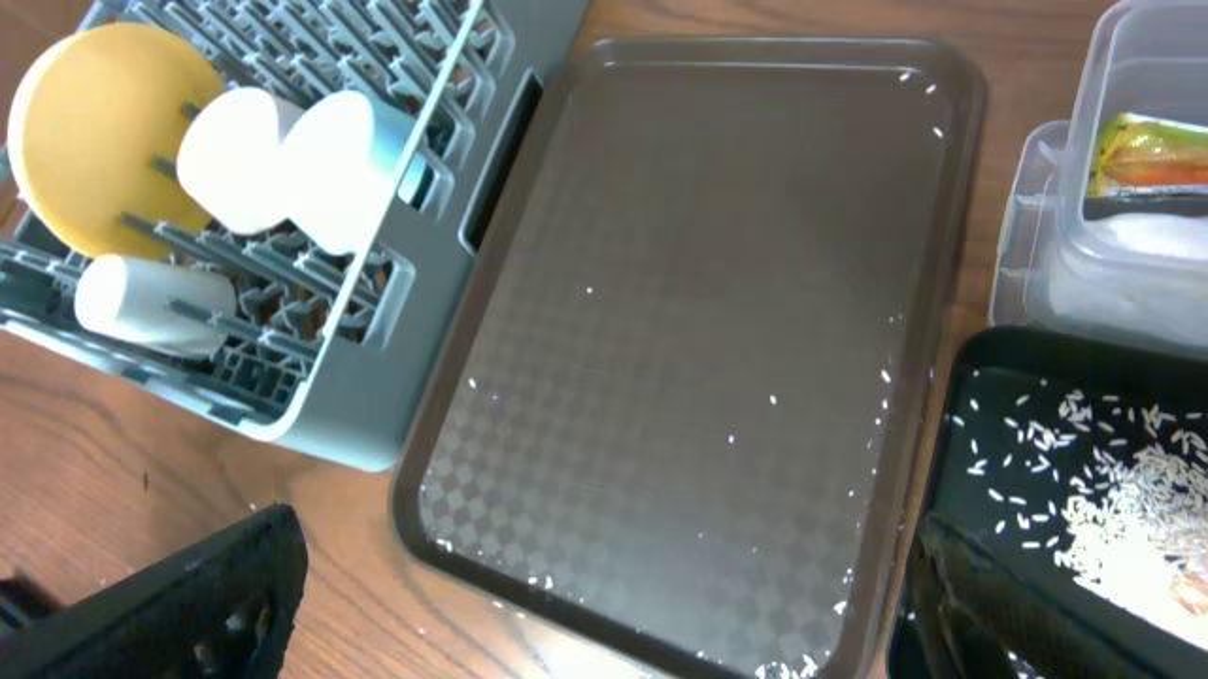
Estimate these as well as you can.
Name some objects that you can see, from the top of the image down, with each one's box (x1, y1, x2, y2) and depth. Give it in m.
gray dish rack: [0, 0, 587, 472]; 0.358 m
clear plastic container: [991, 0, 1208, 355]; 0.305 m
yellow plate: [8, 23, 223, 258]; 0.432 m
brown plastic tray: [393, 38, 983, 677]; 0.372 m
white cup: [176, 87, 304, 236]; 0.453 m
white cup: [281, 91, 427, 255]; 0.398 m
white cup: [74, 255, 236, 358]; 0.431 m
black tray: [889, 328, 1208, 679]; 0.306 m

